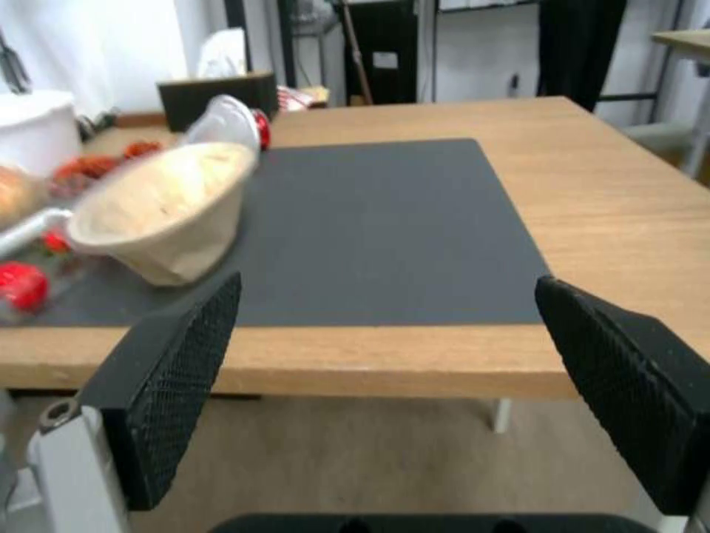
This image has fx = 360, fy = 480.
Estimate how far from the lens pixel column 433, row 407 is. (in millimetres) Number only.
1134

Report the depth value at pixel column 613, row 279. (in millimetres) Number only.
286

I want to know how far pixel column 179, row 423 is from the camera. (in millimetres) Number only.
80

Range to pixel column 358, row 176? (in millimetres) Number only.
498

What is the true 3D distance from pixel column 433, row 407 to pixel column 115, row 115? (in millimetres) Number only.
1037

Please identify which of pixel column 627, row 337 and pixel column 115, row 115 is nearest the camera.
pixel column 627, row 337

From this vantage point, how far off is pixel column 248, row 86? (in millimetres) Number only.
707

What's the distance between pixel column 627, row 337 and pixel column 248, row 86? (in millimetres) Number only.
738

